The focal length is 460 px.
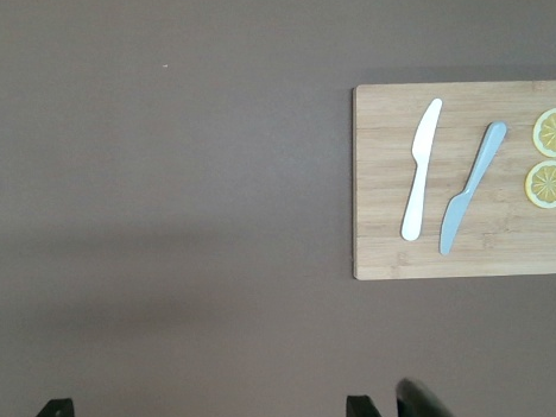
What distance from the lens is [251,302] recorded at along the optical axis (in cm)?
58.1

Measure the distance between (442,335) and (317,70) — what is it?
37.4 centimetres

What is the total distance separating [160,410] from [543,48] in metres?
0.664

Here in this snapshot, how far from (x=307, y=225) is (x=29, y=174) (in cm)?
35.1

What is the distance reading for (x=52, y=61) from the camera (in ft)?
1.784

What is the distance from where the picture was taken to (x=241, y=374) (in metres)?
0.584

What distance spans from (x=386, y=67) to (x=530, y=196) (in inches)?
9.47

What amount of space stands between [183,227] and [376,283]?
0.255 metres

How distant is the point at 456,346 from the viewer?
2.002 feet

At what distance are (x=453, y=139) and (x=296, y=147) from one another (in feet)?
0.625

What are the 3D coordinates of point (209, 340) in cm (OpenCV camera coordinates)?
(-8.8, 17.0, 57.8)

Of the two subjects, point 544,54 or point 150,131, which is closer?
point 150,131

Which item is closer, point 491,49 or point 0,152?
point 0,152

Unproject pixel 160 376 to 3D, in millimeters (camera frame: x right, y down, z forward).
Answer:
(-152, 217, 574)

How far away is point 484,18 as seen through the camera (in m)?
0.592

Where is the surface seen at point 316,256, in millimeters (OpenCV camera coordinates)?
(48, 61, 587)

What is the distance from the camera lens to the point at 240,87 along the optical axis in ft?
1.862

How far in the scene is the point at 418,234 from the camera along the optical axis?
585mm

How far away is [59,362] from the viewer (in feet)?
1.837

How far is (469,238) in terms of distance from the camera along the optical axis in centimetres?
59.2
